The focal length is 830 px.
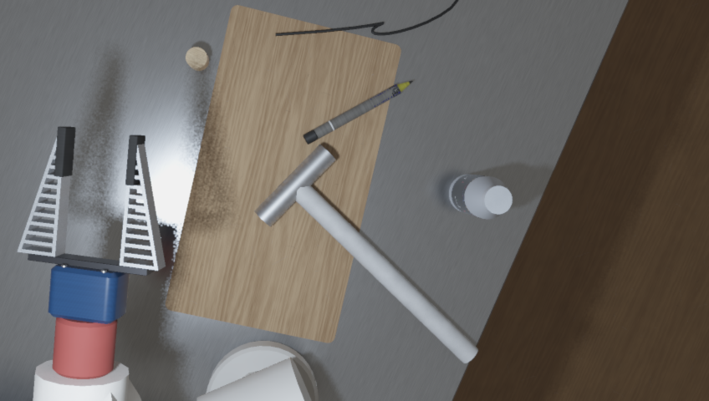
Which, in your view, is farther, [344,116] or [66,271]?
[344,116]

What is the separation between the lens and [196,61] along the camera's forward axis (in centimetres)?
93.9

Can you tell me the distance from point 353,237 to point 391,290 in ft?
0.259

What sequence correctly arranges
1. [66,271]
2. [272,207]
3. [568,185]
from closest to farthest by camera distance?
[66,271], [272,207], [568,185]

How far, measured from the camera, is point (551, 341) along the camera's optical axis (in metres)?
1.840

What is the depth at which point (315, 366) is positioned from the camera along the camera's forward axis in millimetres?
1004

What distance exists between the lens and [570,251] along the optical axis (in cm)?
183.2

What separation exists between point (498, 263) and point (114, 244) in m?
0.461

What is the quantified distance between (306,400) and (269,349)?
9.8 cm

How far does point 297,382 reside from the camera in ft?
2.848

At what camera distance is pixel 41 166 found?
95.9cm

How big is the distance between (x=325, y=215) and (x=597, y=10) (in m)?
0.416

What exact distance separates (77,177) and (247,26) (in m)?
0.265

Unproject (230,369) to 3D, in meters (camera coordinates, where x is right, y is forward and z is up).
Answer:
(-0.144, 0.959, -0.196)

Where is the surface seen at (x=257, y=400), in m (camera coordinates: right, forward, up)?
(-0.101, 0.864, -0.209)

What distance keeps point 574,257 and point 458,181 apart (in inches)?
37.03

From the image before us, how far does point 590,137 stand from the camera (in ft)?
5.976

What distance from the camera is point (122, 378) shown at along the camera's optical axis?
0.699 m

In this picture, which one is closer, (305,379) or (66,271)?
(66,271)

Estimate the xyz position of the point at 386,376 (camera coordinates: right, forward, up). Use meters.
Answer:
(0.039, 1.013, -0.215)

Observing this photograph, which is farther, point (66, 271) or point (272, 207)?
point (272, 207)

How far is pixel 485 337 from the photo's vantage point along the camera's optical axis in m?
1.825

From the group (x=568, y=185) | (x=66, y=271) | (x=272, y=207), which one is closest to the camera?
(x=66, y=271)
